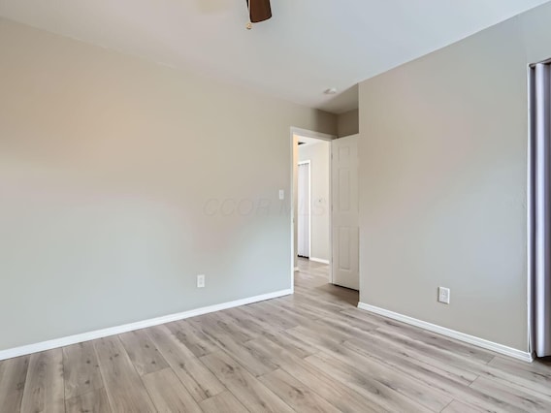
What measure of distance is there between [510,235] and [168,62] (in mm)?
3214

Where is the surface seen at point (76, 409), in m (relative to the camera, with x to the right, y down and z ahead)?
(-1.09, 1.11, 1.56)

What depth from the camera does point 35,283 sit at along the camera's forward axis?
7.13 feet

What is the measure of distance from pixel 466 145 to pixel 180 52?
2542 millimetres

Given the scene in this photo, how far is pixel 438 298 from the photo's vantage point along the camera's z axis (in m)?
2.63

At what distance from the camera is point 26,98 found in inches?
84.6

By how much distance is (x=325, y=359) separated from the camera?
2140mm

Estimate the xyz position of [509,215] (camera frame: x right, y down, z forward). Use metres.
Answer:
(1.73, 0.07, 2.24)

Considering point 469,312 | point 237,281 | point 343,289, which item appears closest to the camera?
point 469,312

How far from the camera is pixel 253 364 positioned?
207 centimetres

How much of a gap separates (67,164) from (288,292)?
276 centimetres

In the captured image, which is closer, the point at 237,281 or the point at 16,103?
the point at 16,103

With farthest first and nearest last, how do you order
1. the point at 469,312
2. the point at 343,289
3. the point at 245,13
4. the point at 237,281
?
the point at 343,289
the point at 237,281
the point at 469,312
the point at 245,13

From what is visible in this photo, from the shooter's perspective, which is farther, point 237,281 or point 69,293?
point 237,281

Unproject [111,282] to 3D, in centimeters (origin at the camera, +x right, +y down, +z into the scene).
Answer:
(-144, 66, 250)

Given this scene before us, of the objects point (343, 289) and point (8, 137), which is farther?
point (343, 289)

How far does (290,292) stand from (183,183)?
1939 millimetres

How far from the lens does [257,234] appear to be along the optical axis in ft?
11.4

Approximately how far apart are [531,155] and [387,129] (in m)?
1.16

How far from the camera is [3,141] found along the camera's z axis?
2.07 meters

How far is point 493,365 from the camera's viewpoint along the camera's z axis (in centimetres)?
211

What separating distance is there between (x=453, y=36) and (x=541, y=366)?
2528 mm

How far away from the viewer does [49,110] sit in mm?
2237
